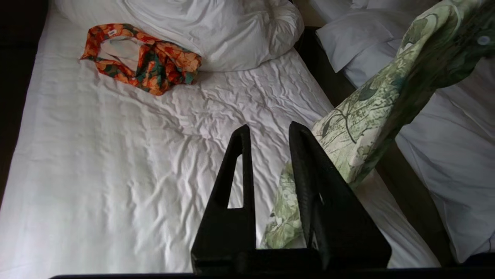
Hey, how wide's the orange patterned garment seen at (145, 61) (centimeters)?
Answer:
~20.5 centimeters.
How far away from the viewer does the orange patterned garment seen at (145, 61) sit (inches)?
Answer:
~36.1 inches.
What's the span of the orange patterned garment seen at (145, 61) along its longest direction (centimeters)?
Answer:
~44.8 centimeters.
